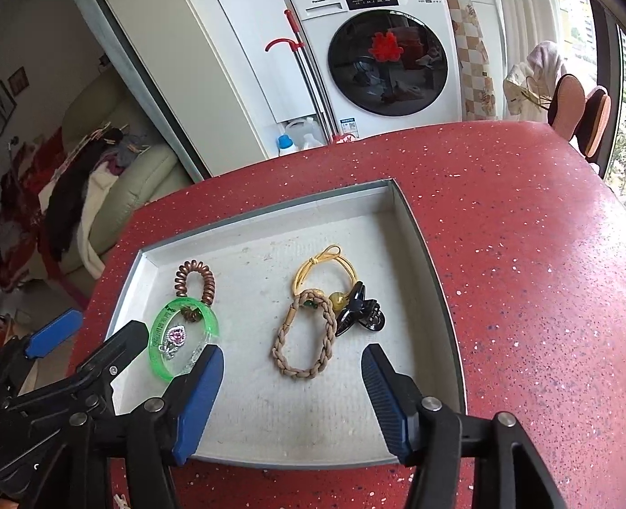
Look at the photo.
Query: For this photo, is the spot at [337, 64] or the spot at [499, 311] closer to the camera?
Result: spot at [499, 311]
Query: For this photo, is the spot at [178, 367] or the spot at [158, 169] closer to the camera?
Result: spot at [178, 367]
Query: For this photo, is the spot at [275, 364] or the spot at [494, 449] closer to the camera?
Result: spot at [494, 449]
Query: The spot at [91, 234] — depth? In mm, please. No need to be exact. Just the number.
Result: 788
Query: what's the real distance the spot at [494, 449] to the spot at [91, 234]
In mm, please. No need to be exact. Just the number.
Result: 1154
